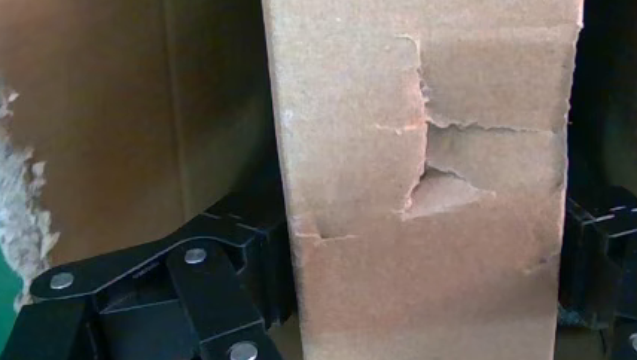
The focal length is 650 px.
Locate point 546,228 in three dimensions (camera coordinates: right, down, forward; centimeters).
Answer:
(4.6, 1.0, 12.7)

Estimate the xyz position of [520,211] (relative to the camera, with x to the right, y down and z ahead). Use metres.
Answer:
(0.040, 0.006, 0.126)

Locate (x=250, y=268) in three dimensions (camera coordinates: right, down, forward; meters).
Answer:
(-0.013, 0.017, 0.130)

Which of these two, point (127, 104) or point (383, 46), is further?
point (127, 104)

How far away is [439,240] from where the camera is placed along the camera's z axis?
130 mm

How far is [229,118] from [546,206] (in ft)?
1.17

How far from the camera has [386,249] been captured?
0.13m

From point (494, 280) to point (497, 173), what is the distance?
0.03 metres

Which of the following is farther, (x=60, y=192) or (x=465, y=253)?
(x=60, y=192)

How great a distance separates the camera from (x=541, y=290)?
13.4cm

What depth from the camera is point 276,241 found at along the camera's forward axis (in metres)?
0.14

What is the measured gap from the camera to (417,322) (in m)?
0.14

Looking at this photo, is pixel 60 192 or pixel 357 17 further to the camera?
pixel 60 192

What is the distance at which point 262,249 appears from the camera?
0.13 m

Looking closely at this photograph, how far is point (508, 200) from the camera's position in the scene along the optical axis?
0.411 ft

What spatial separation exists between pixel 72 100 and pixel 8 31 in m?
0.05

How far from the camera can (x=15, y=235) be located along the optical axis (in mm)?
273

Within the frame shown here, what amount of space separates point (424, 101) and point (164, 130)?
0.29 meters

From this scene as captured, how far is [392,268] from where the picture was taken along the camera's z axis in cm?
13.4
